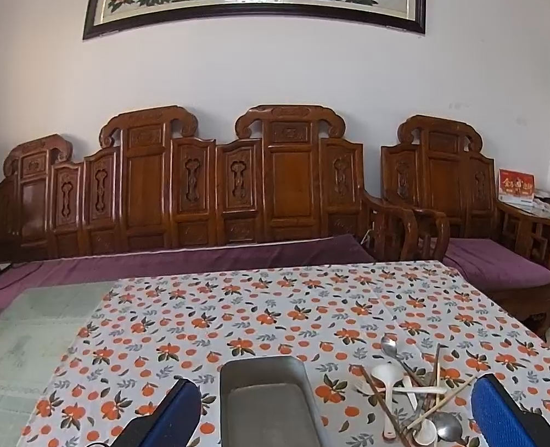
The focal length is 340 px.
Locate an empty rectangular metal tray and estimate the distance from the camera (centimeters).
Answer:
[234,439], 37.2 centimeters

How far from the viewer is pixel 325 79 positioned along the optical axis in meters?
1.586

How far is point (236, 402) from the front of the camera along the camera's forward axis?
44.5cm

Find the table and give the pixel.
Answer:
(9, 351)

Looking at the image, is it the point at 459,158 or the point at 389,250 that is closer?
the point at 389,250

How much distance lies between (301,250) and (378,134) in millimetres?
741

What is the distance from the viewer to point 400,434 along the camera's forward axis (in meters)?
0.354

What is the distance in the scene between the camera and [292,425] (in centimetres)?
39.4

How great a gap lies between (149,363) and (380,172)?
146.3cm

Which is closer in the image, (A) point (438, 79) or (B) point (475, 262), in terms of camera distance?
(B) point (475, 262)

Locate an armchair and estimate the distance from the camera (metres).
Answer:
(475,219), 1.617 metres

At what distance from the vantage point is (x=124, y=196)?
1.552 metres

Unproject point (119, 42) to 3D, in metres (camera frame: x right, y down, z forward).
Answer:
(-0.854, -0.985, 1.474)

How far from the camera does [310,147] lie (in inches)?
62.92

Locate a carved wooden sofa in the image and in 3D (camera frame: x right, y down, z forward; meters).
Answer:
(228,197), at (-0.219, -0.123, 1.579)

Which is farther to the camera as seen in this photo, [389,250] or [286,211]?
[286,211]

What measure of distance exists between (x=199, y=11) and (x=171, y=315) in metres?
1.499

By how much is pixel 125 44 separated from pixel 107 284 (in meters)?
1.305

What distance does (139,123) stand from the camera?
1533mm

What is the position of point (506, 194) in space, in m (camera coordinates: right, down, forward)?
(1.321, -0.225, 1.628)

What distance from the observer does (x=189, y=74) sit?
5.076 feet
